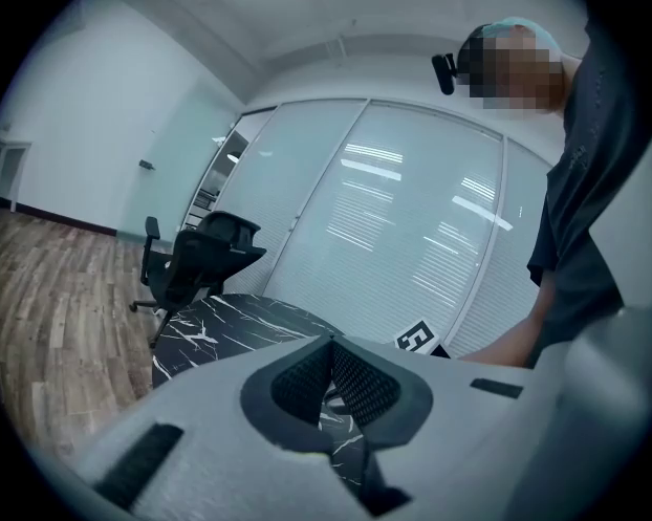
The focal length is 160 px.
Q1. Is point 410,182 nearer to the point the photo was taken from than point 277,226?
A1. yes

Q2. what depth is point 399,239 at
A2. about 0.781 m

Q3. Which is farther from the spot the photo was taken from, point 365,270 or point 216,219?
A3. point 365,270

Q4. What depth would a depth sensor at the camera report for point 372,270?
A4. about 0.813 m

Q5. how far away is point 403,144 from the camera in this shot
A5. about 0.832 m

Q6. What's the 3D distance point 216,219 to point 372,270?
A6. about 0.807 m

